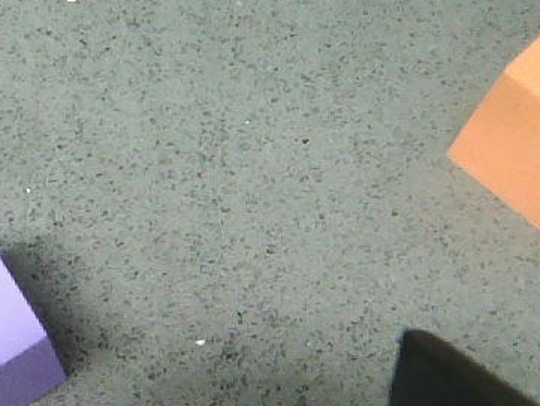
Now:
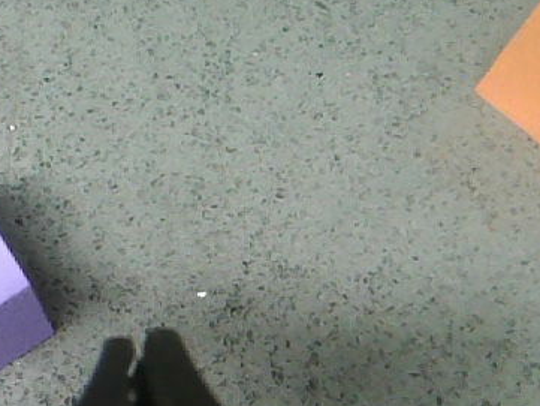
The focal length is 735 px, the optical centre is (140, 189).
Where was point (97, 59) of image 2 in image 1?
[105, 128]
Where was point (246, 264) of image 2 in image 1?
[240, 314]
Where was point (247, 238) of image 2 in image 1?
[241, 291]
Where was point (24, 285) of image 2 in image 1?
[42, 335]
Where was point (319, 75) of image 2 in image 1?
[305, 141]
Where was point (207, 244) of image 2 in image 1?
[204, 296]
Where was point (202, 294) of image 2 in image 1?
[201, 342]
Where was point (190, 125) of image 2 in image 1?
[189, 187]
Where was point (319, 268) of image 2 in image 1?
[306, 318]
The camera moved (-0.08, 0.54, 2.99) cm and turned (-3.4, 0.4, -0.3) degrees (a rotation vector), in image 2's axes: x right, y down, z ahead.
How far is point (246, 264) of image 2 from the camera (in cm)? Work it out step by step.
In image 1: (240, 314)
Lens distortion: small
Without the rotation = (240, 314) rotated by (3.4, -0.4, 0.3) degrees = (233, 270)
Parallax in x = 233 - 246 = -13 px
Pixels from centre = 233 - 140 = 93 px
Depth = (focal length * move right - pixels from centre * move ahead) / parallax = (735 * (-0.08) - 93 * 2.99) / (-13) = (-58.8 - 278.07) / (-13) = -336.87 / (-13) = 25.9 cm
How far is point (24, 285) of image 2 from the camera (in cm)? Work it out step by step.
In image 1: (42, 335)
Lens distortion: small
Without the rotation = (42, 335) rotated by (3.4, -0.4, 0.3) degrees = (37, 290)
Parallax in x = 37 - 24 = 13 px
Pixels from centre = 37 - 140 = -103 px
Depth = (focal length * move right - pixels from centre * move ahead) / parallax = (735 * (-0.08) - (-103) * 2.99) / 13 = (-58.8 - (-307.97)) / 13 = 249.17 / 13 = 19.2 cm
